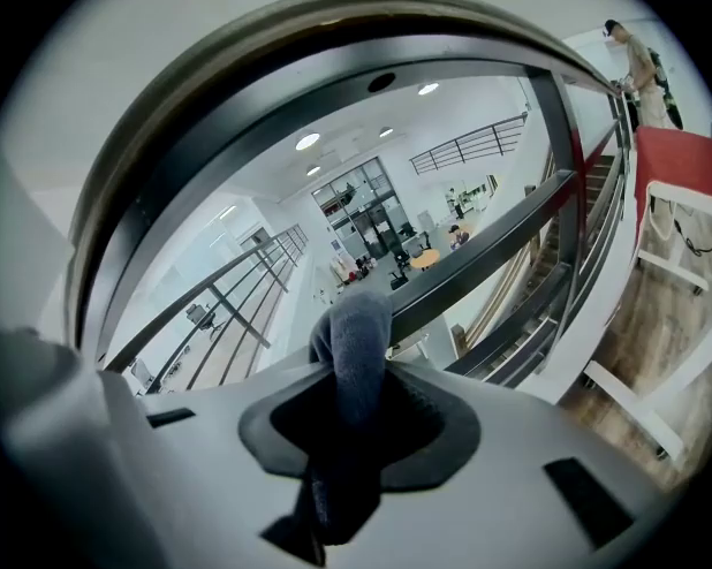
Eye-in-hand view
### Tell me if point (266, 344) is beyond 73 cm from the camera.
yes

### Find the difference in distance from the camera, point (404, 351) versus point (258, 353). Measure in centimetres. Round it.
221 cm farther.

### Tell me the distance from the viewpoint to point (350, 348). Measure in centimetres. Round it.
10 cm.

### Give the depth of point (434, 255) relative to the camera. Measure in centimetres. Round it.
Roughly 540 cm.

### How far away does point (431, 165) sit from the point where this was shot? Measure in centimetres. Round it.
Close to 615 cm.

